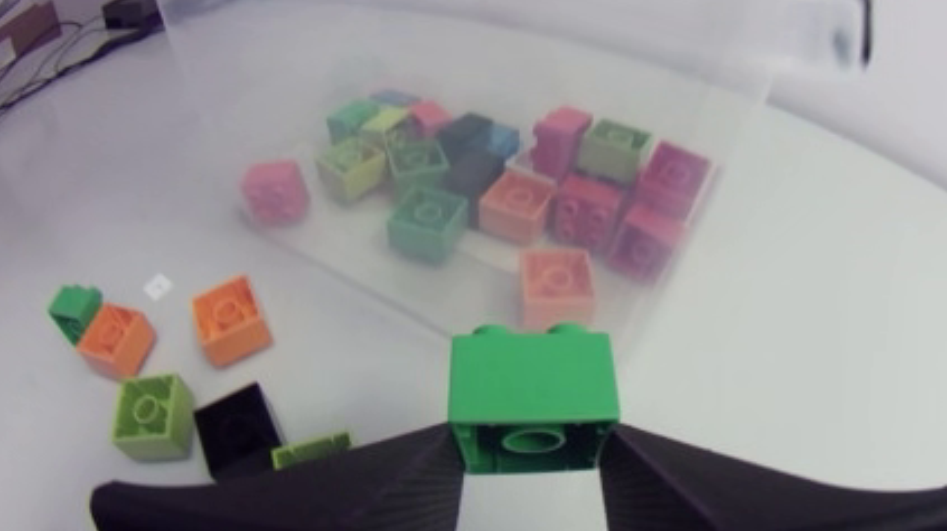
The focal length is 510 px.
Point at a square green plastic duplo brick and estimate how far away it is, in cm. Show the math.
Position in the image: (612, 144)
Edge pixels: (581, 141), (641, 160)
Apparent size = √((641 − 581)² + (160 − 141)²) = 63 px
Physical size ≈ 1.4 cm
Distance from the camera = focal length × physical size / apparent size = 510 × 1.4 / 63 = 11.3 cm
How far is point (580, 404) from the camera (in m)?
0.091
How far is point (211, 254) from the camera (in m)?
0.252
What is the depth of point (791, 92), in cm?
44.6
